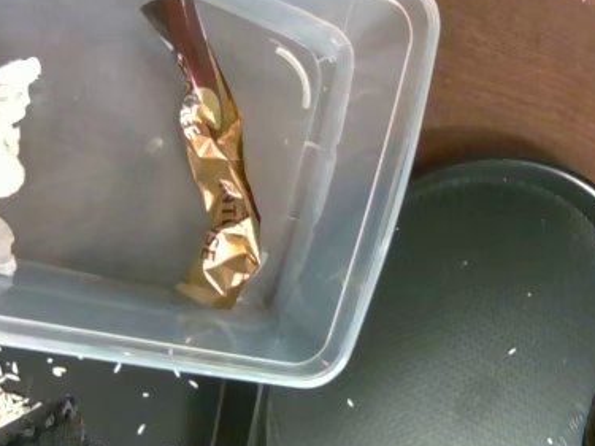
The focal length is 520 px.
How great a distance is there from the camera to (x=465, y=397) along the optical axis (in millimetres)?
372

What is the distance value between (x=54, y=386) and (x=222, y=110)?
17.5cm

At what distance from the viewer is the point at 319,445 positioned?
0.338 m

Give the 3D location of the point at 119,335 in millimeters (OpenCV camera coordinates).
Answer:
(-69, 44, 205)

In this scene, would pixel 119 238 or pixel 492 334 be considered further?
pixel 492 334

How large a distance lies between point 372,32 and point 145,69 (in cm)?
12.5

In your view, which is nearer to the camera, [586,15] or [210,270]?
[210,270]

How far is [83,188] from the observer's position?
285 millimetres

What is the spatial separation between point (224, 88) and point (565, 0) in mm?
284

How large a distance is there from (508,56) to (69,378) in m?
0.356

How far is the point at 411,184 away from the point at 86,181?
0.192 meters

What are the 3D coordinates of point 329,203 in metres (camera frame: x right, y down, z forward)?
(0.019, -0.011, 0.300)

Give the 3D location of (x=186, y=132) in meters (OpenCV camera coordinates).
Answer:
(-0.056, -0.046, 0.270)

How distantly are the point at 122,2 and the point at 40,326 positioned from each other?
180mm

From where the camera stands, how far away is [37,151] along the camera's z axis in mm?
278

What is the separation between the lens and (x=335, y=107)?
0.316 meters

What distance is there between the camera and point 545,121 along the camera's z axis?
382 mm

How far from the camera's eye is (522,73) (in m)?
0.373

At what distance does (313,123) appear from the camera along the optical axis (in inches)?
12.63

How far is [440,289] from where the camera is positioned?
359 mm

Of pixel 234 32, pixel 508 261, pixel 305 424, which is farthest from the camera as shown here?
pixel 508 261

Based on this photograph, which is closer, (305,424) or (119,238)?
(119,238)

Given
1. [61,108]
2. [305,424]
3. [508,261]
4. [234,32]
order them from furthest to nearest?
[508,261] → [305,424] → [234,32] → [61,108]
